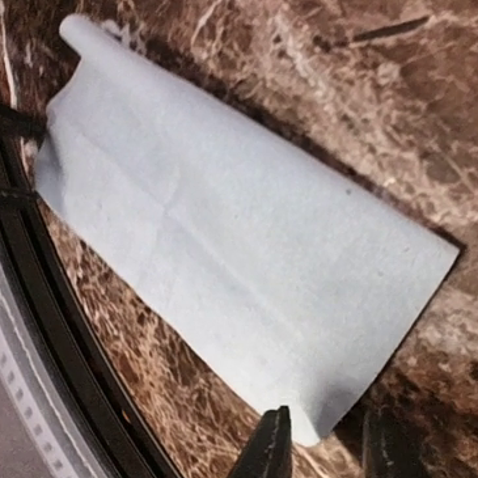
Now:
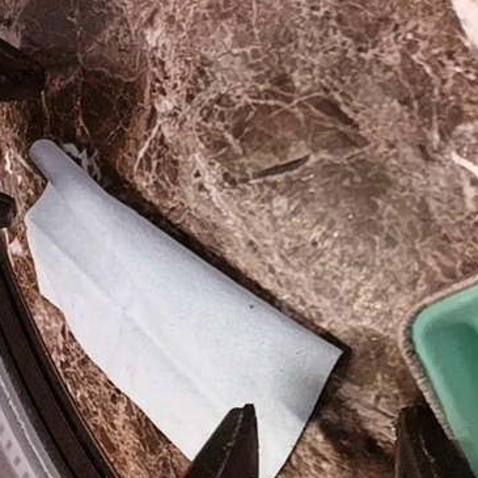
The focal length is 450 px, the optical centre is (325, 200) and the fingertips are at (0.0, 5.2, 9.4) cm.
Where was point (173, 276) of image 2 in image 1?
[245, 154]
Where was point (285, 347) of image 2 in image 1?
[390, 243]
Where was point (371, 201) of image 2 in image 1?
out of view
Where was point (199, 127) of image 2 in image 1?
out of view
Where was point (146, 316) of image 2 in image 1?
[195, 213]
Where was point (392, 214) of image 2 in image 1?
out of view
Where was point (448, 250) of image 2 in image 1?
out of view
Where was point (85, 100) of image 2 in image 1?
out of view
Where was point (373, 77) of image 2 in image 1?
out of view
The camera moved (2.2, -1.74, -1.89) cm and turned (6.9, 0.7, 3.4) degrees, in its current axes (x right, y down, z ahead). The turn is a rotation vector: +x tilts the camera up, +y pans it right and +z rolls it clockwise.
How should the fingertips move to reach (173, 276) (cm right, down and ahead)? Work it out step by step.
In image 1: (245, 154)
Lens distortion: too large to triangulate
Estimated depth ≈ 11.9 cm
Right of the camera ≈ -4.2 cm
Down from the camera ≈ 2.1 cm
Offset = (right, down, depth) − fingertips = (-4.2, 2.1, 11.9) − (0.0, 5.2, 9.4) = (-4.2, -3.1, 2.5) cm
Would closing now pinch that exact spot? no
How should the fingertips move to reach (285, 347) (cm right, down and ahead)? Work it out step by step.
In image 1: (390, 243)
Lens distortion: small
Without the rotation = (390, 243) rotated by (-6.9, -0.7, -3.4) degrees = (390, 295)
Disparity in x = 390 − 285 = 105 px
Pixels from centre = 390 − 325 = 65 px
Depth = (focal length × move right − pixels from centre × move ahead) ÷ disparity = (450 × 2.2 − 65 × (-1.89)) ÷ 105 = (990 − (-122.85)) ÷ 105 = 1112.85 ÷ 105 = 10.6 cm
Right of the camera = (x − centre x) × depth ÷ focal length = (285 − 325) × 10.6 ÷ 450 = -0.9 cm
Down from the camera = (y − centre y) × depth ÷ focal length = (347 − 200) × 10.6 ÷ 450 = 3.5 cm
Offset = (right, down, depth) − fingertips = (-0.9, 3.5, 10.6) − (0.0, 5.2, 9.4) = (-0.9, -1.7, 1.2) cm
Would closing now pinch that exact spot? no
